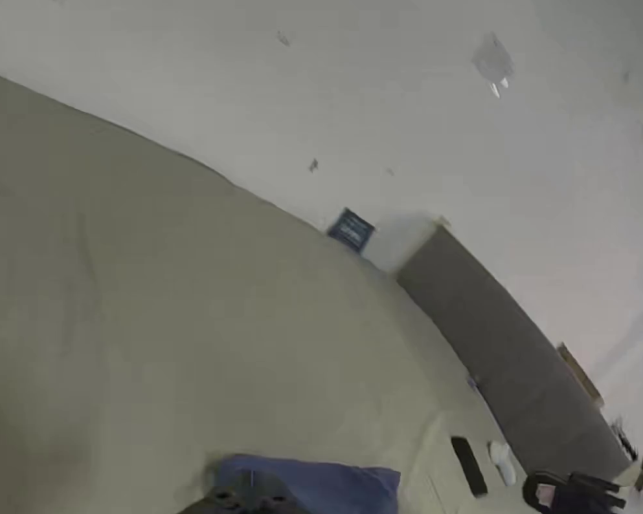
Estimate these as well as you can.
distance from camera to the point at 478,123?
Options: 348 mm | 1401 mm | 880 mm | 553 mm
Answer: 1401 mm
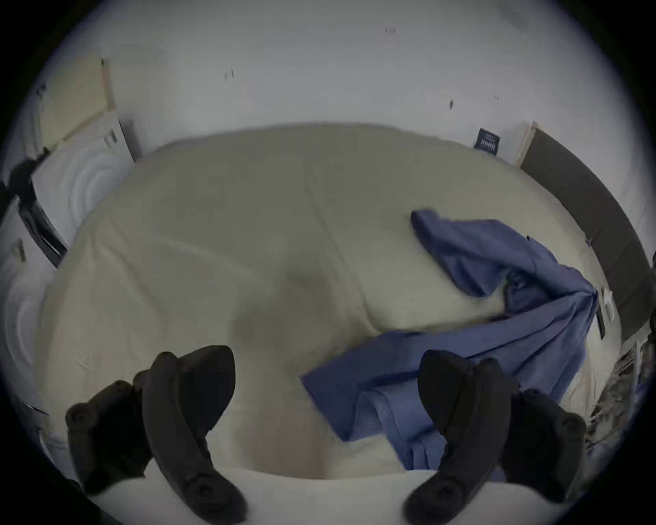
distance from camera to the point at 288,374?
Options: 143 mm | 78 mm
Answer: 143 mm
